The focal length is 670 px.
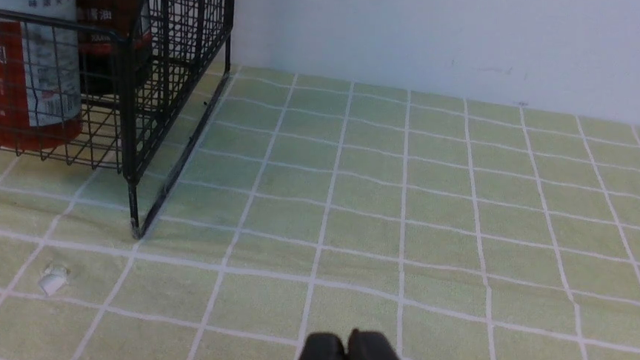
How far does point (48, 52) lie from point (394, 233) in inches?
8.74

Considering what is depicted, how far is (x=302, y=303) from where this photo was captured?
1.170 ft

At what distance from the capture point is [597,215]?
0.467m

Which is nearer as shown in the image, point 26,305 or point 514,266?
point 26,305

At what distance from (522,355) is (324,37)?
33.0 cm

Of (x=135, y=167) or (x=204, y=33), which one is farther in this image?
(x=204, y=33)

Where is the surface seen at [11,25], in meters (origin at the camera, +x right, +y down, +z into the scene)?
(-0.152, -0.076, 0.338)

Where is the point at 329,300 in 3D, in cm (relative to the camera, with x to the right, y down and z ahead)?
(0.5, 6.5, 36.1)

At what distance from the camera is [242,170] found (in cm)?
45.9

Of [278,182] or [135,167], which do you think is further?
[278,182]

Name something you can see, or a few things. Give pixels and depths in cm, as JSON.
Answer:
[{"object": "red bottle", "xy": [24, 40], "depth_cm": 34.3}]

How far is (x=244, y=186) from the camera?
0.442m

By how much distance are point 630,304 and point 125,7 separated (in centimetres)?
33.9

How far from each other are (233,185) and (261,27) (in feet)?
0.622

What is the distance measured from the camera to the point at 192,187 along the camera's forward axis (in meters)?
0.435

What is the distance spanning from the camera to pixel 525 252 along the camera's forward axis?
420mm

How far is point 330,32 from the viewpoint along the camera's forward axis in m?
0.574

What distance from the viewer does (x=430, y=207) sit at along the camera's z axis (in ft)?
1.476
